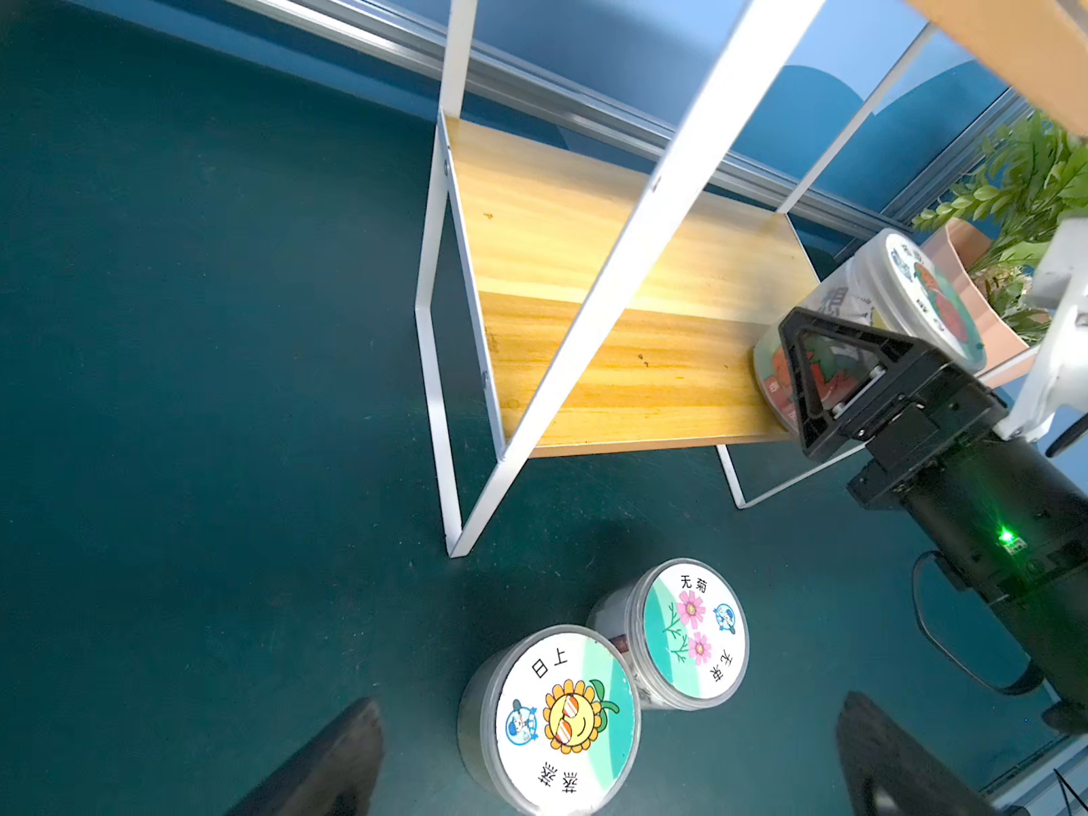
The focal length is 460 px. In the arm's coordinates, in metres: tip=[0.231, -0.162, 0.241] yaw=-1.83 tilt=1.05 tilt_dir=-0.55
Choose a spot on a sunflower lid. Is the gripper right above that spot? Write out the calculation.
Sunflower lid: pixel (566, 709)
Where the gripper would land: (443, 703)
Offset right in the image ≈ 0.046 m
Offset up in the image ≈ -0.003 m
Image right, in the arm's axes = (cos(yaw), sin(yaw)) = (cos(-1.83), sin(-1.83)) = (-0.256, -0.967)
Image up, in the arm's axes = (-sin(yaw), cos(yaw)) = (0.967, -0.256)
Move = offset right × image right + offset up × image up = 0.046 × (-0.256, -0.967) + (-0.003) × (0.967, -0.256) = (-0.015, -0.044) m
New position = tip + move = (0.231, -0.162) + (-0.015, -0.044) = (0.216, -0.206) m
Length of the move = √((-0.015)² + (-0.044)²) = 0.046 m
Lined up (within 0.02 m)? 0.046 ≥ 0.02, so no
